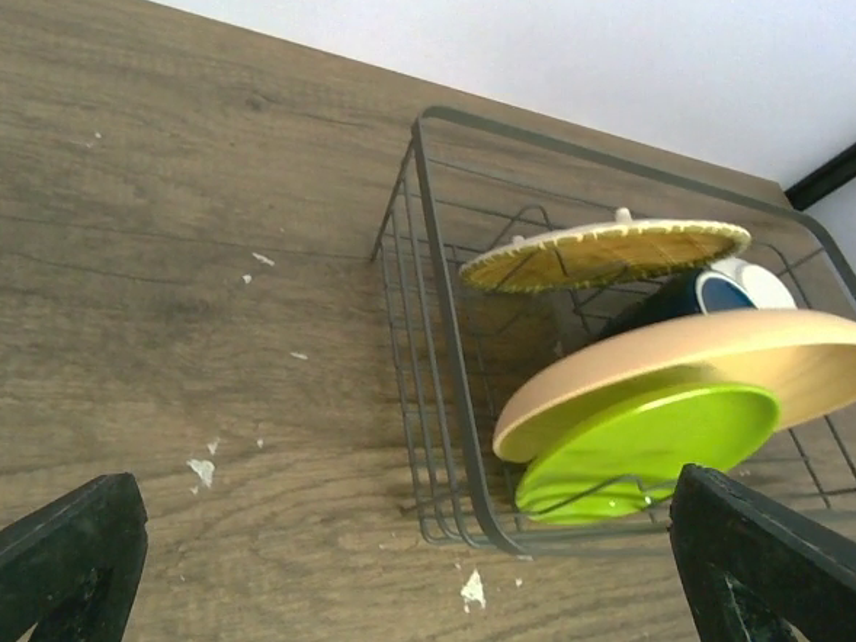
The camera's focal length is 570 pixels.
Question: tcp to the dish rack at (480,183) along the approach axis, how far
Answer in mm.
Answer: 432 millimeters.

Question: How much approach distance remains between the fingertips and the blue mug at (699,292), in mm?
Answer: 267 millimeters.

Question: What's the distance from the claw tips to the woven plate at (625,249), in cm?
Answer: 28.2 centimeters.

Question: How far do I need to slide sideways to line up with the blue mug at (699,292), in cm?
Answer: 19.3 centimeters to the right.

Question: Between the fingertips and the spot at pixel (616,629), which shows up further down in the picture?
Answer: The spot at pixel (616,629).

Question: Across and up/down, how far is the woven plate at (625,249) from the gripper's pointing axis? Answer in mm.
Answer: 130 millimeters to the right, 43 millimeters down.

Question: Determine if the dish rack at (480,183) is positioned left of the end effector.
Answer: No.

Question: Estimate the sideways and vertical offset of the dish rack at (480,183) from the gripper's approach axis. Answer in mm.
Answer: 67 millimeters to the right, 49 millimeters down.

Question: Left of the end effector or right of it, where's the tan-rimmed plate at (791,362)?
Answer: Right.

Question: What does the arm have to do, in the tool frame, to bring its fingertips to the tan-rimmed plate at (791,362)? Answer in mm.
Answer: 205 millimeters to the right, 85 millimeters down, 186 millimeters forward.

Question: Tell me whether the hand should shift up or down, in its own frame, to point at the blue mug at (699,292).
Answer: Down.

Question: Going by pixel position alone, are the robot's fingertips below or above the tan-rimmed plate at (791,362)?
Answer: Below.

